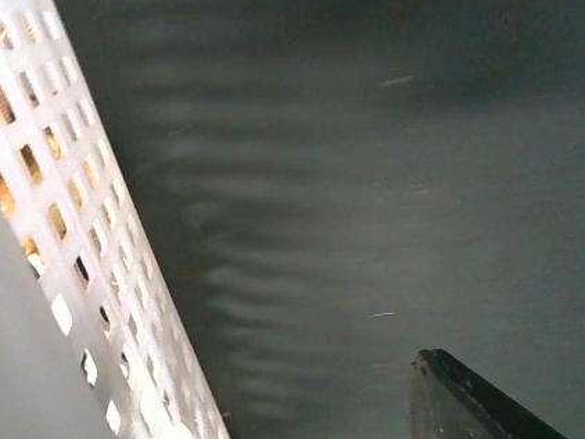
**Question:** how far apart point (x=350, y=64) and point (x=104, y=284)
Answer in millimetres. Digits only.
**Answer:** 78

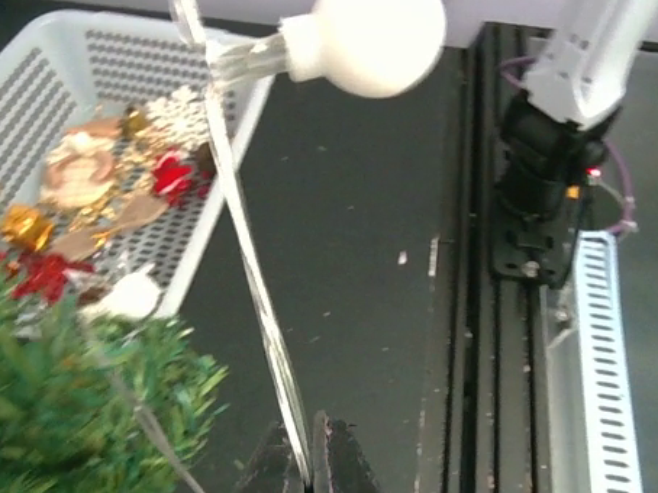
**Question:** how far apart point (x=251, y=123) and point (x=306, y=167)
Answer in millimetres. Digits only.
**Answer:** 125

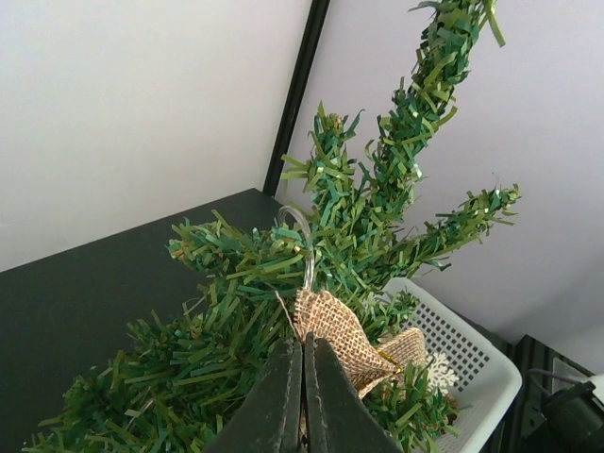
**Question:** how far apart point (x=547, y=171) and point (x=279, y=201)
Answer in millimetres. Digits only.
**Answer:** 657

